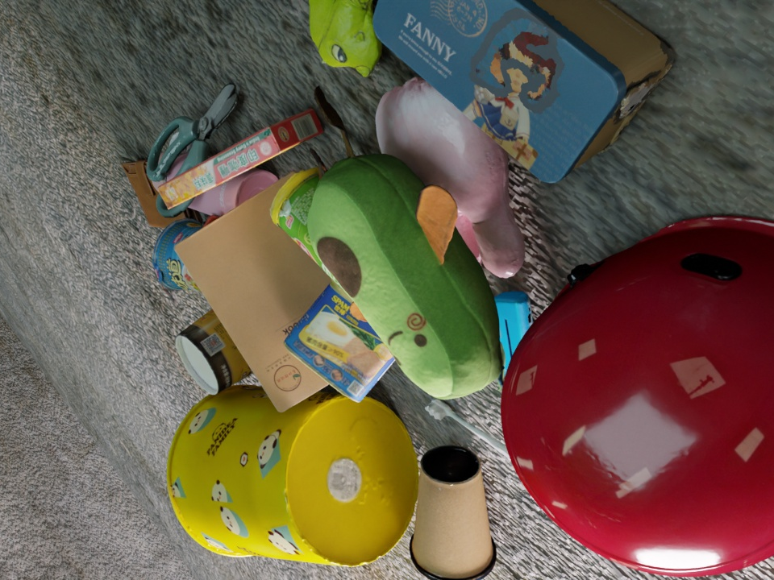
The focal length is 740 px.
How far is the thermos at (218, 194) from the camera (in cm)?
85.0
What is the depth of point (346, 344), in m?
0.701
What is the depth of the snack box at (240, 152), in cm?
70.6
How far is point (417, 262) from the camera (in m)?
0.495
